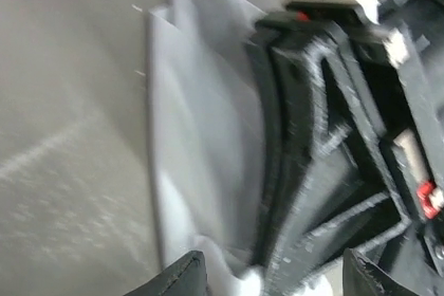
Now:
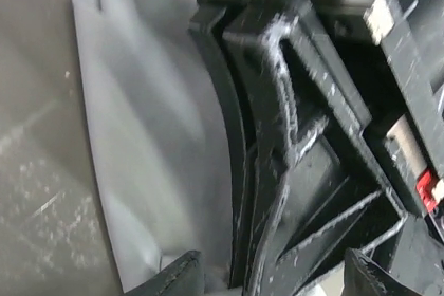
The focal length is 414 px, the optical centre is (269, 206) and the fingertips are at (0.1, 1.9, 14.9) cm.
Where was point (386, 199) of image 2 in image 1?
[392, 202]
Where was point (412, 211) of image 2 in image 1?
[412, 215]
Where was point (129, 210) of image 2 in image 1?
[177, 191]
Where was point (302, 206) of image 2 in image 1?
[321, 199]
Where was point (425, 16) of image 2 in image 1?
[436, 53]
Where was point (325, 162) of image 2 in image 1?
[343, 164]
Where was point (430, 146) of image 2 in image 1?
[432, 159]
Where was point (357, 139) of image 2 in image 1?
[372, 146]
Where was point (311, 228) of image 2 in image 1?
[326, 219]
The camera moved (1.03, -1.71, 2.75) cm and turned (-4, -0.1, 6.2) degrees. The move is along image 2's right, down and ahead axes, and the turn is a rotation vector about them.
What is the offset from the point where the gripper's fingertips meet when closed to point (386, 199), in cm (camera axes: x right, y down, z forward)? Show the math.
Same point in image 1: (392, 202)
Lens distortion: small
Without the rotation = (392, 202) rotated by (4, 0.1, -6.2) degrees = (391, 160)
Parallax in y = 160 − 199 = -39 px
Pixels from centre = 160 − 206 = -46 px
Depth = (focal length × move down − pixels from centre × move ahead) ÷ parallax = (414 × (-1.71) − (-46) × 2.75) ÷ (-39) = (-707.94 − (-126.5)) ÷ (-39) = -581.44 ÷ (-39) = 14.9 cm
Right of the camera = (x − centre x) × depth ÷ focal length = (386 − 269) × 14.9 ÷ 414 = 4.2 cm
Down from the camera = (y − centre y) × depth ÷ focal length = (199 − 206) × 14.9 ÷ 414 = -0.3 cm
Offset = (right, down, depth) − fingertips = (4.2, -0.3, 14.9) − (0.1, 1.9, 14.9) = (4.1, -2.2, 0.0) cm
Between the fingers? no
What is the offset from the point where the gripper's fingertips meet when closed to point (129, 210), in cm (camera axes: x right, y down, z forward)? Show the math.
Same point in image 1: (177, 191)
Lens distortion: small
Without the rotation = (177, 191) rotated by (4, 0.1, -6.2) degrees = (175, 172)
Parallax in x = 175 − 129 = 46 px
Pixels from centre = 175 − 269 = -94 px
Depth = (focal length × move right − pixels from centre × move ahead) ÷ parallax = (414 × 1.03 − (-94) × 2.75) ÷ 46 = (426.42 − (-258.5)) ÷ 46 = 684.92 ÷ 46 = 14.9 cm
Right of the camera = (x − centre x) × depth ÷ focal length = (129 − 269) × 14.9 ÷ 414 = -5.0 cm
Down from the camera = (y − centre y) × depth ÷ focal length = (210 − 206) × 14.9 ÷ 414 = 0.1 cm
Offset = (right, down, depth) − fingertips = (-5.0, 0.1, 14.9) − (0.1, 1.9, 14.9) = (-5.1, -1.8, 0.0) cm
Between the fingers? no
